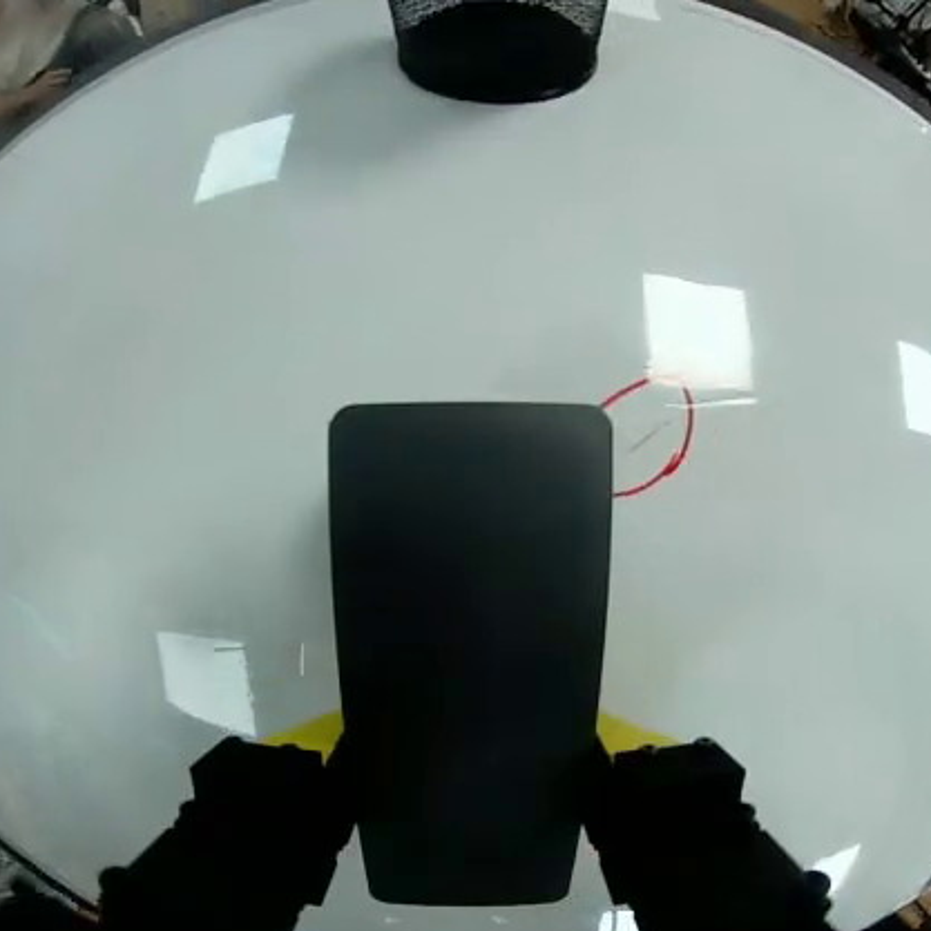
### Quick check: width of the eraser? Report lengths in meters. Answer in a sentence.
My estimate is 0.049 m.

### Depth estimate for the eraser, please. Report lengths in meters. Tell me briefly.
Close to 0.083 m.

